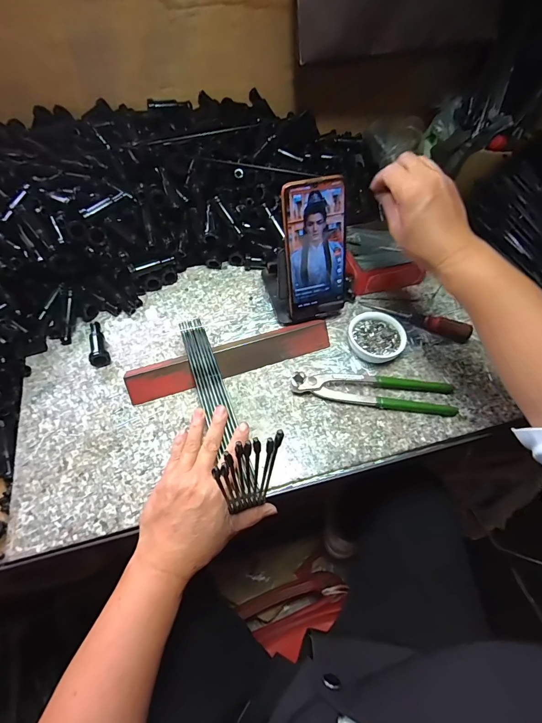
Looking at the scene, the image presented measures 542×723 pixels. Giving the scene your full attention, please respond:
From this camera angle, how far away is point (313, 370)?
0.457 meters

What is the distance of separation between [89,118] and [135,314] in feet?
1.107

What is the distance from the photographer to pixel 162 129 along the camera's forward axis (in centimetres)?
56.4

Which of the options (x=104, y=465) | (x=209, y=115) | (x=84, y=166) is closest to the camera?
(x=104, y=465)

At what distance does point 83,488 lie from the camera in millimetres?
370

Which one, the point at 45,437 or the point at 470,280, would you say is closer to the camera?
the point at 470,280

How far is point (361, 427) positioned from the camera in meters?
0.418

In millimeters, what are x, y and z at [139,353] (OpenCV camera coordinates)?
(-174, -11, 464)

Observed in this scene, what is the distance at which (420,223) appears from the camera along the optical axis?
356mm

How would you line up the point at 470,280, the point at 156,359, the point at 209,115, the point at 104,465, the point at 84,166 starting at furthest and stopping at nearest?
the point at 209,115
the point at 84,166
the point at 156,359
the point at 104,465
the point at 470,280

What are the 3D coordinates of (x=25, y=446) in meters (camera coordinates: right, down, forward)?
(-0.275, 0.095, 0.393)

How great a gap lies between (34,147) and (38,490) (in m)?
0.473

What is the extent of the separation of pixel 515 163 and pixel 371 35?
0.325 meters

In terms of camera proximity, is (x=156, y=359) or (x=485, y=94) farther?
(x=485, y=94)

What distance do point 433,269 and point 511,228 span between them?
333 mm

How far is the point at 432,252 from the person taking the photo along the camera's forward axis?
1.175 ft

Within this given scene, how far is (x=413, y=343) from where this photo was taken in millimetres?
487

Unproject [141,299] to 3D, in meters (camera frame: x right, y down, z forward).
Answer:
(-0.189, -0.091, 0.512)

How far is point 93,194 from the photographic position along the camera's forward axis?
478 millimetres

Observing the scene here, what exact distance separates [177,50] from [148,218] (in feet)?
0.886

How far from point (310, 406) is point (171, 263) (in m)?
0.297

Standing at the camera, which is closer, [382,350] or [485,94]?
[382,350]

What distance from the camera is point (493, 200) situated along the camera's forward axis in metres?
0.596
